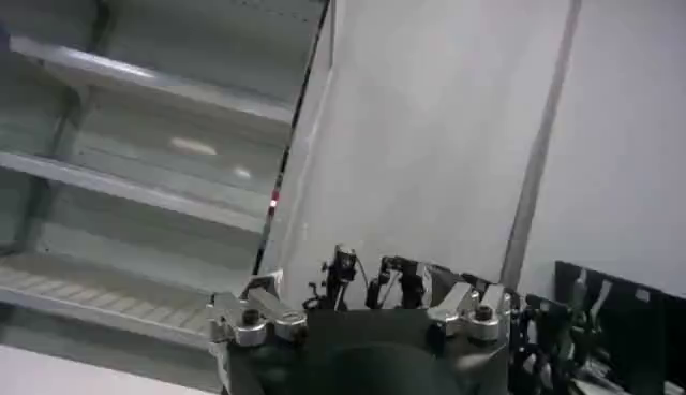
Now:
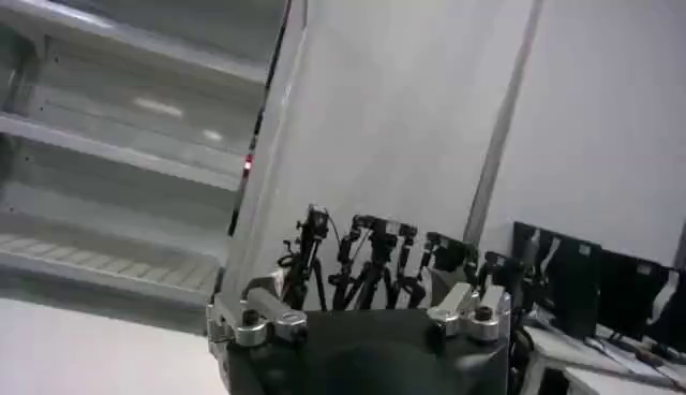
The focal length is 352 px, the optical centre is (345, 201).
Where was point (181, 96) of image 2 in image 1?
[211, 138]
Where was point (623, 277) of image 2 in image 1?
out of view
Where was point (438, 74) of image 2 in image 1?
[467, 110]
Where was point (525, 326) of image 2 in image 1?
[577, 381]
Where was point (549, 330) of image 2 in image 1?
[605, 385]
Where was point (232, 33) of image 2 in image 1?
[261, 77]
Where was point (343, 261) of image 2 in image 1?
[372, 305]
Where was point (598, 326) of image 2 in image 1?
[667, 384]
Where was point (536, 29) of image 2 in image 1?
[567, 62]
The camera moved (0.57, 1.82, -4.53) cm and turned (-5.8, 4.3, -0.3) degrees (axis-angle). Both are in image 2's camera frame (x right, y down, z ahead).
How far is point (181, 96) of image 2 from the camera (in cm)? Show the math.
Match in image 1: (211, 138)
Lens distortion: small
Corrected for the turn = (211, 138) rotated by (5.8, -4.3, 0.3) degrees = (176, 97)
Shift in x = 176 - 181 = -5 px, too small to triangulate
Estimated depth ≈ 132.9 cm
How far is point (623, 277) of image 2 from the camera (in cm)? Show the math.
Match in image 1: out of view, so can't triangulate
Estimated depth ≈ 150.5 cm
